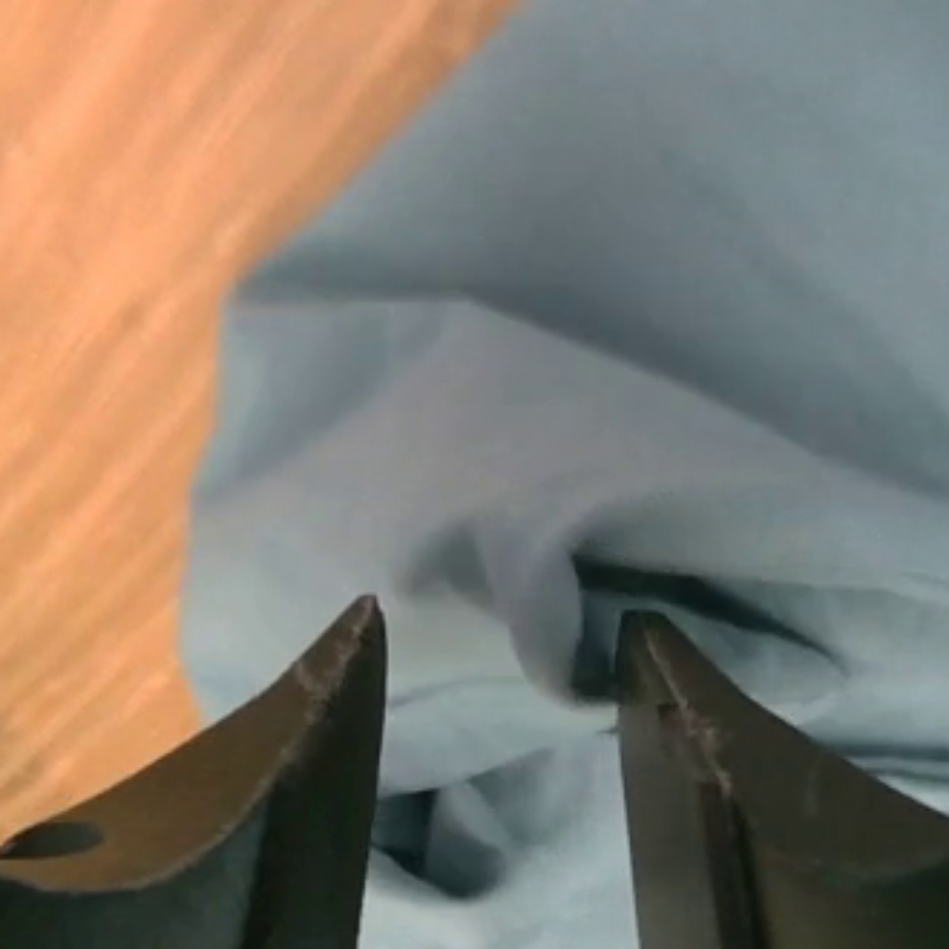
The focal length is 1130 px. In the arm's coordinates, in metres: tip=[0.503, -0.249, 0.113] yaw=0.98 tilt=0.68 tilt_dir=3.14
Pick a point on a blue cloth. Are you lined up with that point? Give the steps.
Blue cloth: pixel (918, 260)
Spot straight below the gripper: (640, 496)
Offset right in the picture ≈ 0.040 m
Offset up in the picture ≈ 0.040 m
Picture right, in the arm's axes = (cos(yaw), sin(yaw)) = (cos(0.98), sin(0.98)) = (0.557, 0.830)
Picture up, in the arm's axes = (-sin(yaw), cos(yaw)) = (-0.830, 0.557)
Move = offset right * picture right + offset up * picture up = 0.040 * (0.557, 0.830) + 0.040 * (-0.830, 0.557) = (-0.011, 0.055) m
Target = tip + move = (0.503, -0.249) + (-0.011, 0.055) = (0.492, -0.194) m
Length of the move = sqrt((-0.011)^2 + 0.055^2) = 0.056 m
Lined up (within 0.02 m)? 0.056 >= 0.02, so no
